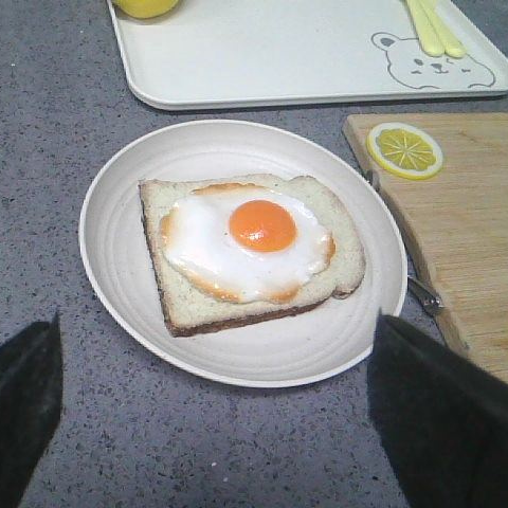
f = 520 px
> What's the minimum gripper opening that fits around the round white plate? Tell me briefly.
Just about 0.195m.
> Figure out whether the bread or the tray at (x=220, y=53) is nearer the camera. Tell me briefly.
Should be the bread.
